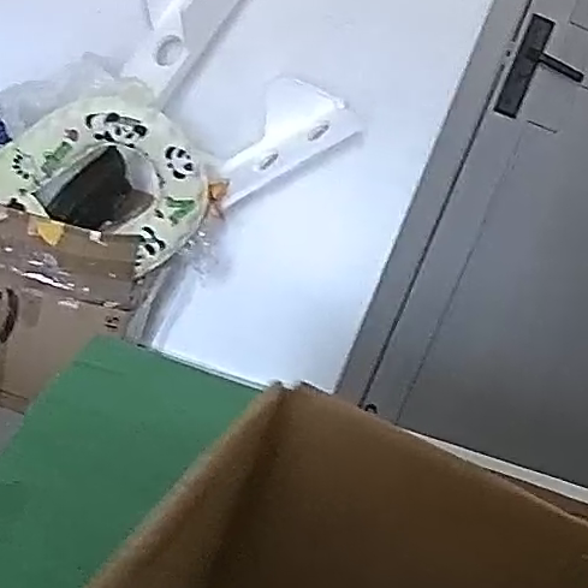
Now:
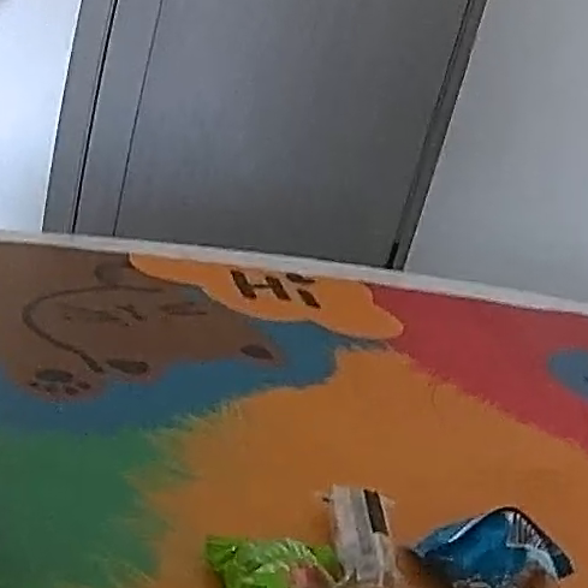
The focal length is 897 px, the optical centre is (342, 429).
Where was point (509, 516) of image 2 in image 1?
out of view
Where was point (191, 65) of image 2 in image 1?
[516, 252]
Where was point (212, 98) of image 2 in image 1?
[529, 287]
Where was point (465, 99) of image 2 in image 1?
out of view
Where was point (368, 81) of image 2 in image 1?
out of view
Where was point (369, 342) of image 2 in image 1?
out of view
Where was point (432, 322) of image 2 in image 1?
out of view
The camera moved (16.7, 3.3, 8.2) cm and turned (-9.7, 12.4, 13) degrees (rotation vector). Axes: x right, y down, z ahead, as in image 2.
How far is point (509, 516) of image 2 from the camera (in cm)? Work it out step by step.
Match in image 1: out of view, so can't triangulate
Estimated depth ~ 33.0 cm
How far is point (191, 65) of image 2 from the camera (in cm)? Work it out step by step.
Match in image 1: (516, 252)
Lens distortion: too large to triangulate
Estimated depth ~ 183.2 cm
